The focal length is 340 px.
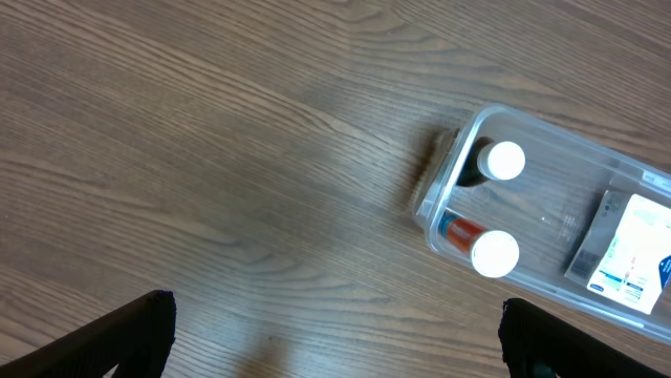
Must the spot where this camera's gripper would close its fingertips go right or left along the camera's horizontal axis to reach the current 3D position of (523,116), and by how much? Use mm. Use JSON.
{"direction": "right", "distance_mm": 152}

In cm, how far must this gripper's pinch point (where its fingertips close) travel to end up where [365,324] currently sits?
31.6

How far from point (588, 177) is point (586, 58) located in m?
0.133

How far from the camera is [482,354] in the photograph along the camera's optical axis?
1.301ft

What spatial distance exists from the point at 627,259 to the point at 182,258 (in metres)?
0.464

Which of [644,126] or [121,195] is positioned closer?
[121,195]

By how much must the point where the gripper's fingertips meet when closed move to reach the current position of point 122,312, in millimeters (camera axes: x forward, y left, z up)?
(-19, 48, 6)

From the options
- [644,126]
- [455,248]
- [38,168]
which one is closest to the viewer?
[455,248]

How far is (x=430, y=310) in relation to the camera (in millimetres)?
388

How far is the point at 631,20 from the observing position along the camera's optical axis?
0.373m

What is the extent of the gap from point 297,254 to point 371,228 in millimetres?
87

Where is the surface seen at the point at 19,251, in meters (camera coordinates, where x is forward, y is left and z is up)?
(0.359, 0.337, -0.065)

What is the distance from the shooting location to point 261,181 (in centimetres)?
36.6

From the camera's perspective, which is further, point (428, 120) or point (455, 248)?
point (428, 120)

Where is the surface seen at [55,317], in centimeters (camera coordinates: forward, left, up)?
(36.6, 30.6, -13.9)

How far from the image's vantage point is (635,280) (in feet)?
1.135

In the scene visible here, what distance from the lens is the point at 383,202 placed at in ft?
1.230

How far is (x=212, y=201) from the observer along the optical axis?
0.365 meters

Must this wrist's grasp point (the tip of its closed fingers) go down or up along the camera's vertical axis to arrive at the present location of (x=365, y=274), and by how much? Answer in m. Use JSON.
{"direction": "down", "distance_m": 0.061}

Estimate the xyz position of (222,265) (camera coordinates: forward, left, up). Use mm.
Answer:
(371, 124, -82)

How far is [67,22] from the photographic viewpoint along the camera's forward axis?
1.125 feet

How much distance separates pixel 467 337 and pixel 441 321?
0.037 meters

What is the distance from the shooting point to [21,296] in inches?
14.27

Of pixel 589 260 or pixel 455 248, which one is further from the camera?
pixel 589 260

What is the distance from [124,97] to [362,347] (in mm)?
374

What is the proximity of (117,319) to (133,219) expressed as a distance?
0.335 m

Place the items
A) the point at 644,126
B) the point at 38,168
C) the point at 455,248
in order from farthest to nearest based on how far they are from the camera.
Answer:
the point at 644,126 > the point at 38,168 > the point at 455,248
